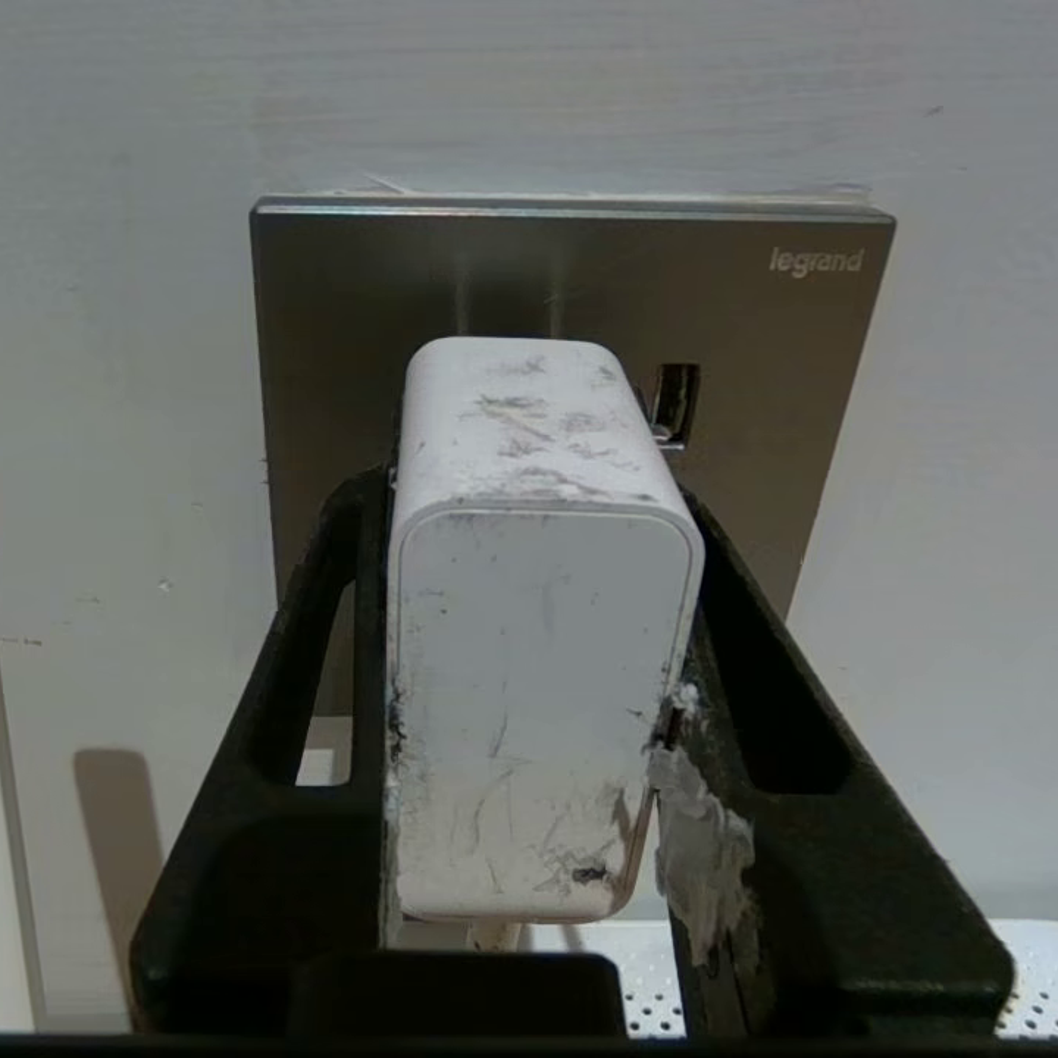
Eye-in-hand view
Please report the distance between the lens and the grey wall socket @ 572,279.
13.4 cm
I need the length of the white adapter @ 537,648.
7.0 cm
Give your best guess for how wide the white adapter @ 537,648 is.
3.0 cm
